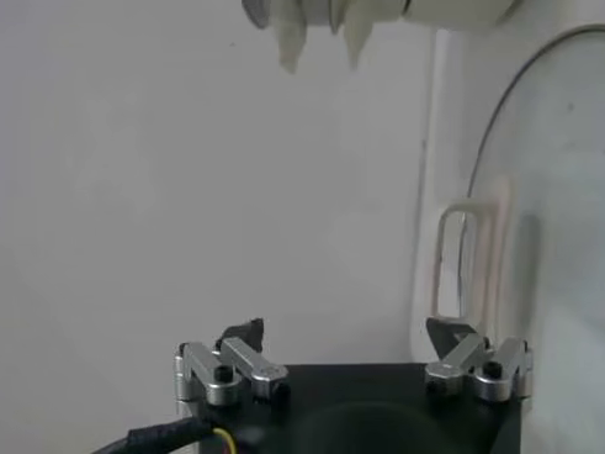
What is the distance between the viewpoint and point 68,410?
0.77m

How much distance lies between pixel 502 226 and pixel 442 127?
0.33m

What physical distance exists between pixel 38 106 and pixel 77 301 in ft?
1.10

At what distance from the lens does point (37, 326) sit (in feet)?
2.46

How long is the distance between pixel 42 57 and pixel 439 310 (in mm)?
715

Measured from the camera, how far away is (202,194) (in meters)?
0.69

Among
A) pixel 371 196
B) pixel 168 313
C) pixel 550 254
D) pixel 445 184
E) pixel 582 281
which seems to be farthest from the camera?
pixel 168 313

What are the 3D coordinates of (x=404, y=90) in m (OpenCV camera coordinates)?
(0.160, -0.213, 0.626)

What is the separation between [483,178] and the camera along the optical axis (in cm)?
34.5

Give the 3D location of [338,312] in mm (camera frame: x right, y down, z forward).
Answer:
(61, 145, 684)

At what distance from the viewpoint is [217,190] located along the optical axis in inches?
26.95

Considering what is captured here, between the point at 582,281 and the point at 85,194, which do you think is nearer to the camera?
the point at 582,281

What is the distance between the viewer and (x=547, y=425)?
0.23m

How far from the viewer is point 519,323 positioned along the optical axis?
0.877 feet

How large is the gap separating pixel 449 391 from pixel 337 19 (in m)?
0.28

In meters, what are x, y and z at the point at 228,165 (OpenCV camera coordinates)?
(-0.121, -0.101, 0.677)

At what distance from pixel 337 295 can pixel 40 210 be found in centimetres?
52.8

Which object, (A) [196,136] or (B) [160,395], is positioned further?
(B) [160,395]

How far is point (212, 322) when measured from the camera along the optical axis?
0.72m

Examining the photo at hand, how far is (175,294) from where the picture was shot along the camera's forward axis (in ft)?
2.36

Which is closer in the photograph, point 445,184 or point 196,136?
point 445,184

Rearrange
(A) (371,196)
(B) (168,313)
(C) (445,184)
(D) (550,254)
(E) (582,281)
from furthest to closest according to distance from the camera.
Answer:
(B) (168,313), (A) (371,196), (C) (445,184), (D) (550,254), (E) (582,281)

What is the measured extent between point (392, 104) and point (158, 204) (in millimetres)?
420
